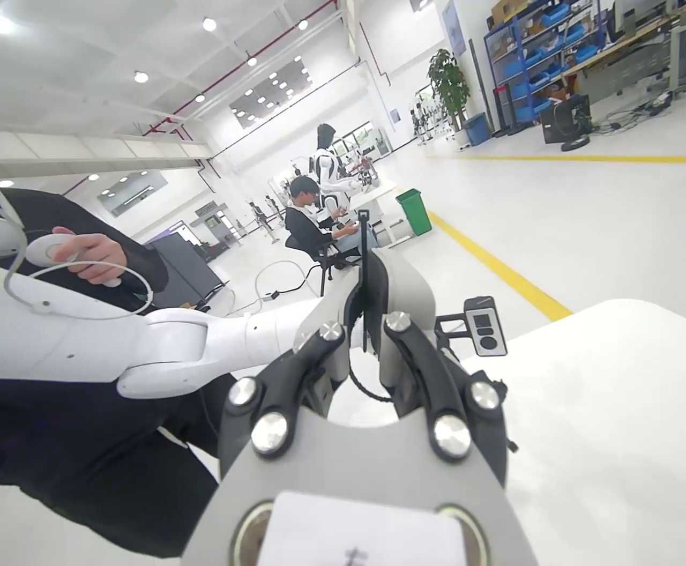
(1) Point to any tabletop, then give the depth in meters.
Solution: column 589, row 386, 0.4 m
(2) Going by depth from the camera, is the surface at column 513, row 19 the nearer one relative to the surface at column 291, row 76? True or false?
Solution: true
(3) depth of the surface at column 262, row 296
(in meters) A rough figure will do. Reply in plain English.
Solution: Depth: 3.5 m.
